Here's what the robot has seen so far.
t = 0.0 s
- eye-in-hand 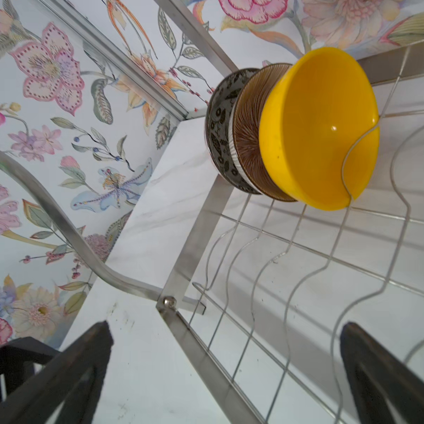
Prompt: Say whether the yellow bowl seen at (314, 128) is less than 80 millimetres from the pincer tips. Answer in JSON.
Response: {"result": false}

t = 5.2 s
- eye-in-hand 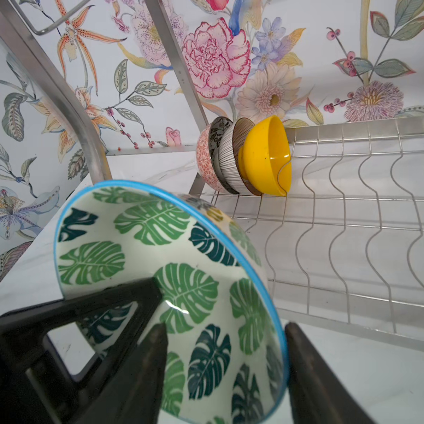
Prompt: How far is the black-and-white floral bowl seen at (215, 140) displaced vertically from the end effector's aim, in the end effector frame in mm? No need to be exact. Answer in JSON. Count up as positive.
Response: {"up_mm": 10}

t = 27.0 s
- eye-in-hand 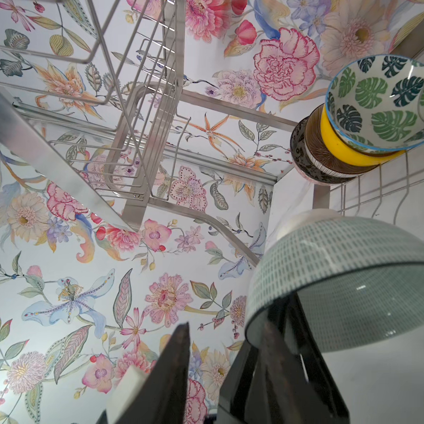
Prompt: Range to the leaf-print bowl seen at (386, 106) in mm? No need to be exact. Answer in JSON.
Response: {"result_mm": 300}

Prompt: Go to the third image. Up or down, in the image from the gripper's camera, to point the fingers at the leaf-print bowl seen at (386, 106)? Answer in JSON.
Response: {"result": "up"}

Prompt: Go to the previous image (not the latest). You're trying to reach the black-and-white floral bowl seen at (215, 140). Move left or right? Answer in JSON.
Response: {"result": "left"}

